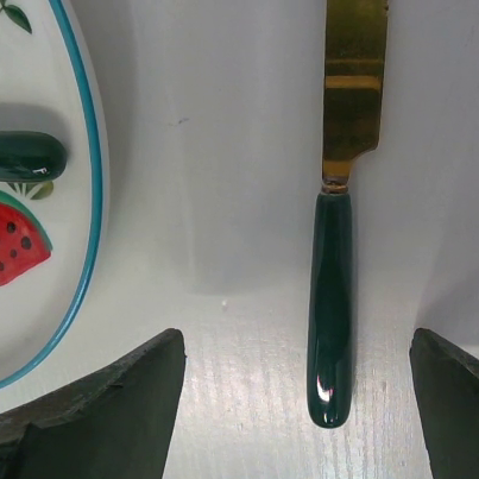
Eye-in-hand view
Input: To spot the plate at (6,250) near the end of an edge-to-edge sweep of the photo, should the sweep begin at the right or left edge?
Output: right
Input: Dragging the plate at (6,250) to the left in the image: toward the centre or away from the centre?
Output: away from the centre
